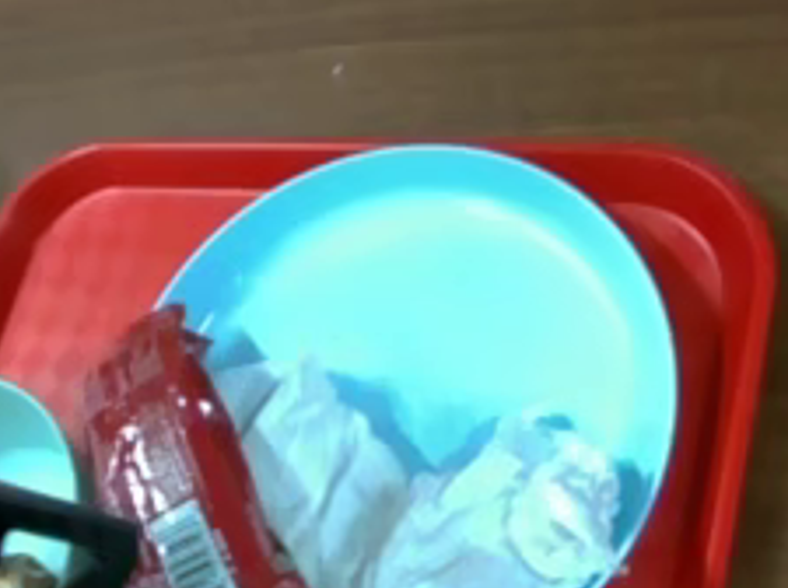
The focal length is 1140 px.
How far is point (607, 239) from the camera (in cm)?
33.8
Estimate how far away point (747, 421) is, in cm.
30.5
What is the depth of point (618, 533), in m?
0.305
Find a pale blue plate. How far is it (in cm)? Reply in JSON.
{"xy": [425, 264], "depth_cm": 38.0}
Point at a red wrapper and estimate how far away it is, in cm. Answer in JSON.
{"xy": [215, 582], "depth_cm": 33.0}
